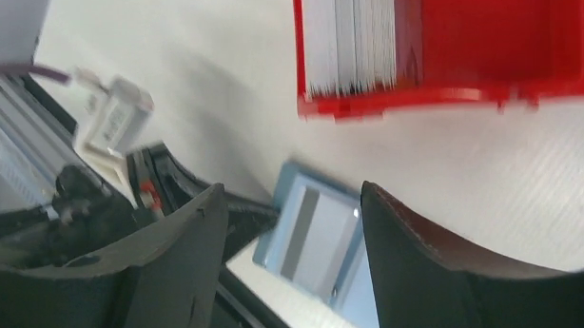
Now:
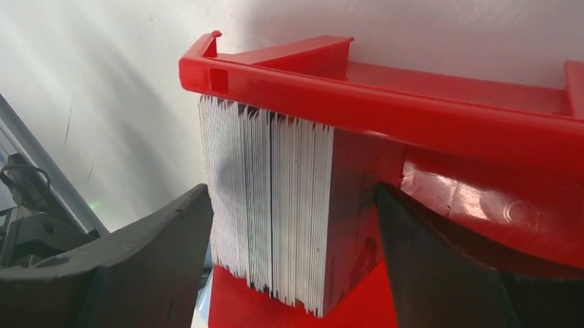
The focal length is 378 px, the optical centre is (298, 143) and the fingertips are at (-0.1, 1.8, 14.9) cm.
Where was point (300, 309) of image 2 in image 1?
[379, 90]
